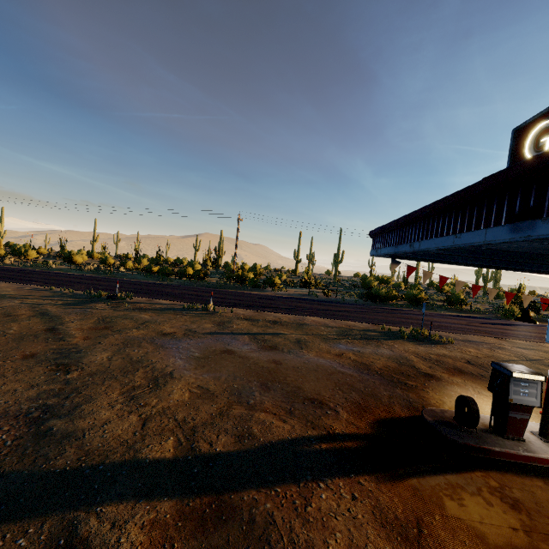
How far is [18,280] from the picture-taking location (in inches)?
800

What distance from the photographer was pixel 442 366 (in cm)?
1070

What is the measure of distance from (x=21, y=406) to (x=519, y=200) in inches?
359

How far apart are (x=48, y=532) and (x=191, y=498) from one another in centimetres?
168

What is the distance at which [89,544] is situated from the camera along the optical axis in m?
3.21

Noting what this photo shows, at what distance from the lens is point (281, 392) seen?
24.6 ft

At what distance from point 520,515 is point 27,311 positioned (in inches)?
701

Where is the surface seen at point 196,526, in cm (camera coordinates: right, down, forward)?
(-102, 329, 359)

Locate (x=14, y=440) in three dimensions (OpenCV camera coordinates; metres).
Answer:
(-4.51, 2.87, 4.75)

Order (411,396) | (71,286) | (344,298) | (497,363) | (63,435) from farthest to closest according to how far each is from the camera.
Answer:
(344,298) > (71,286) > (411,396) > (497,363) > (63,435)

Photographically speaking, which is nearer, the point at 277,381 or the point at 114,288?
the point at 277,381

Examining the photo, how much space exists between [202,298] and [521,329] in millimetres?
23119

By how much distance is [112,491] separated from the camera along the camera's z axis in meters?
3.92

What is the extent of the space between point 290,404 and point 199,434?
243cm

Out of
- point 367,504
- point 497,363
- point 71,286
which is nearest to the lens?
point 367,504

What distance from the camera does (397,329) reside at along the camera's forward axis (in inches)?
631

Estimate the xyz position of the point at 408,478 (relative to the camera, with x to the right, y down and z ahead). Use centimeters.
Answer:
(236, 358, 482)

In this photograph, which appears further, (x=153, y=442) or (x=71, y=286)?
(x=71, y=286)

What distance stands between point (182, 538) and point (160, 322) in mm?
10498

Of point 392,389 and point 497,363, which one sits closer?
point 497,363

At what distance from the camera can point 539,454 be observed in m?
5.61

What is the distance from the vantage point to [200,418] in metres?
5.93

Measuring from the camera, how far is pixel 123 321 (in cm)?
1270
